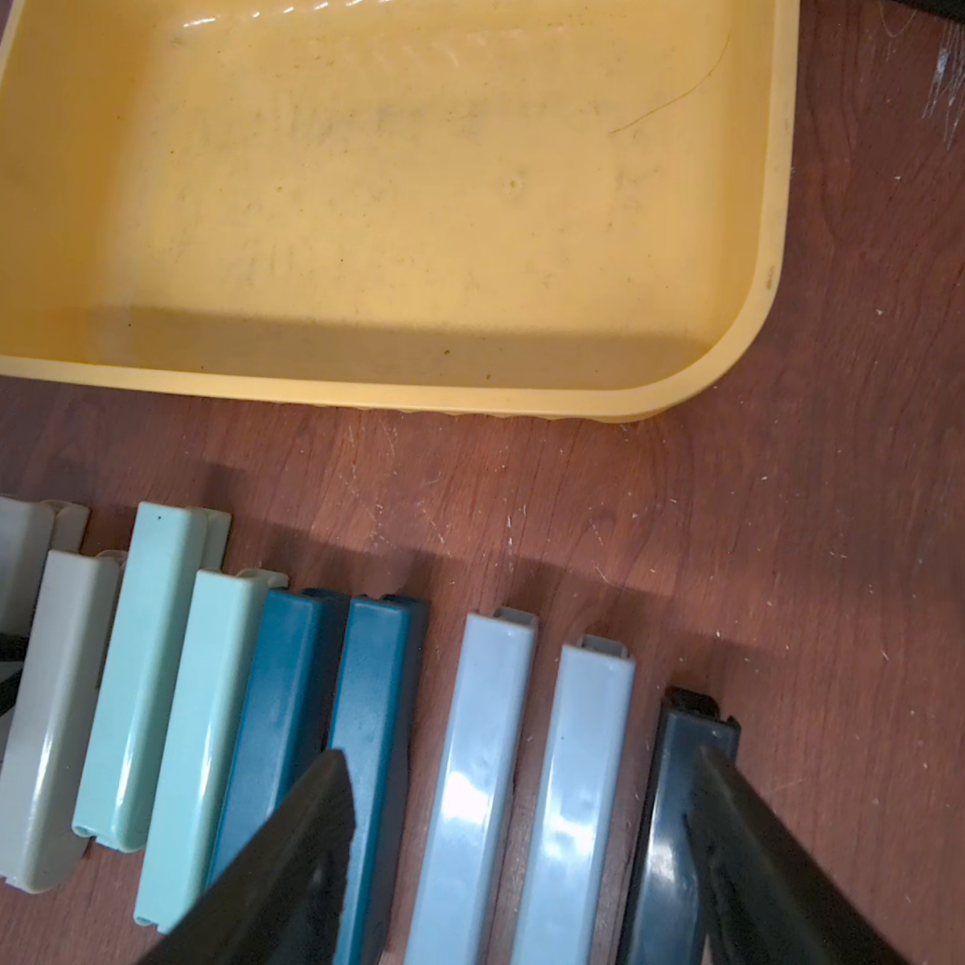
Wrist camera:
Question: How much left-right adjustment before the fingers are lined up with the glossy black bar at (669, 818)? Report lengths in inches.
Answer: Roughly 1.8 in right for the glossy black bar at (669, 818).

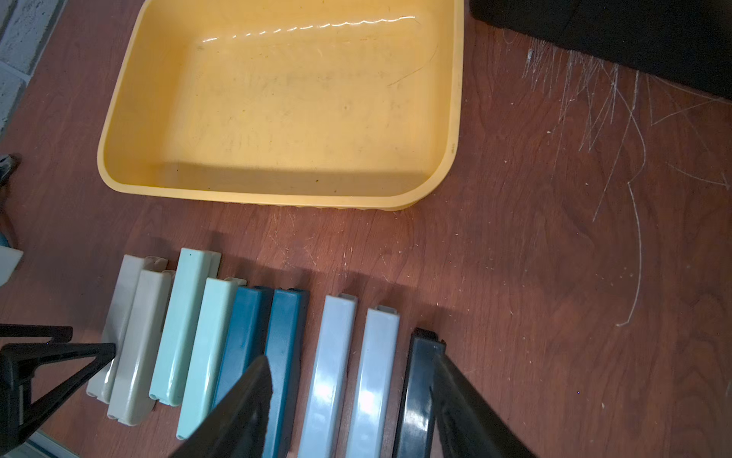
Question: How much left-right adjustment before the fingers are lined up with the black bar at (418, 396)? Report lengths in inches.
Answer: Roughly 1.8 in right for the black bar at (418, 396).

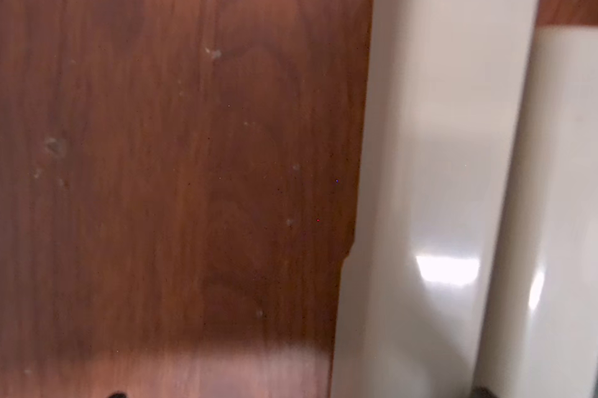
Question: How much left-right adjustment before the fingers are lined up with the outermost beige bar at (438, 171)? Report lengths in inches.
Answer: Roughly 1.0 in right for the outermost beige bar at (438, 171).

